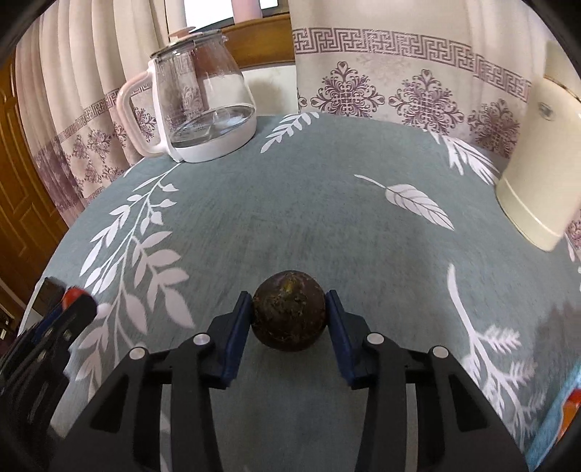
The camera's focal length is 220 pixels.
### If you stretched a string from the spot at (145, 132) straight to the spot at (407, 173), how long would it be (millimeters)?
656 mm

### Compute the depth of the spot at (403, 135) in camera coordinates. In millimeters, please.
279 mm

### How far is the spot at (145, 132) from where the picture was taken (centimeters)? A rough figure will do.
50 cm

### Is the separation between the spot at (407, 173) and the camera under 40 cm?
yes

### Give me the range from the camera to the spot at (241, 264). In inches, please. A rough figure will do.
7 in

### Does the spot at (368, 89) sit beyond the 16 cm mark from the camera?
yes

